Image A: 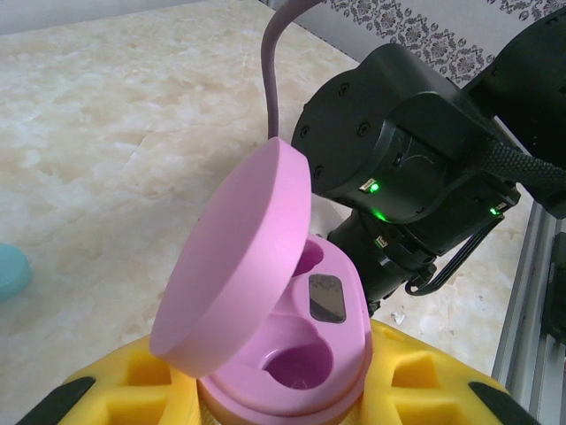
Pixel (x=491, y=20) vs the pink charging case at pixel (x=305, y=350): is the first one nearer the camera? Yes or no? no
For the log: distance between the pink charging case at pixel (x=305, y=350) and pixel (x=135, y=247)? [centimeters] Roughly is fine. Straight line: 28 centimeters.
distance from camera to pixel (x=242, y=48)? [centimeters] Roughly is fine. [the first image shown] Estimated at 61 centimeters.
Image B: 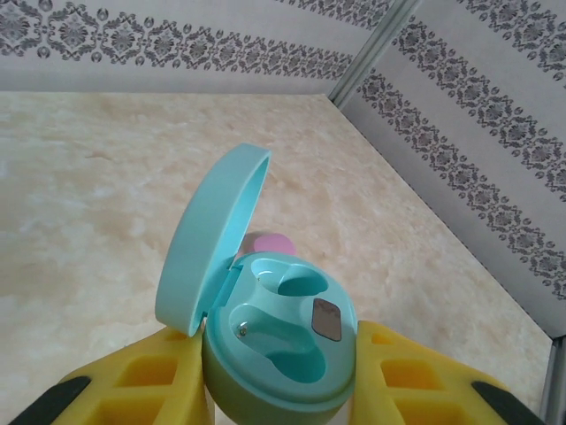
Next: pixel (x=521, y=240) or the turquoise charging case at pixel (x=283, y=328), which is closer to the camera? Closer: the turquoise charging case at pixel (x=283, y=328)
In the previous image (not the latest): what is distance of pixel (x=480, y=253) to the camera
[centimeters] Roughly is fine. 44 centimeters from the camera.
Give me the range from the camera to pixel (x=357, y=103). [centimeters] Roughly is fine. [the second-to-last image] About 14 centimeters.
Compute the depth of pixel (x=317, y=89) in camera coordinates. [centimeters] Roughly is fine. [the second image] 84 centimeters or so.
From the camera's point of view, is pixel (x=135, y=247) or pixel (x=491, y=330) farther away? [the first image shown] Pixel (x=491, y=330).
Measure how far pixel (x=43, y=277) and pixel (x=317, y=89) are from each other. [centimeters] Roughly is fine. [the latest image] ~72 centimeters
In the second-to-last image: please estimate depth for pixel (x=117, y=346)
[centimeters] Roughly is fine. I'd say 26 centimeters.
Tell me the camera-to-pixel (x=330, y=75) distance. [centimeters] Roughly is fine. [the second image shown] 83 centimeters, roughly.
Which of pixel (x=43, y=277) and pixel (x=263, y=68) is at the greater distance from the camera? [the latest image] Pixel (x=263, y=68), I'd say.
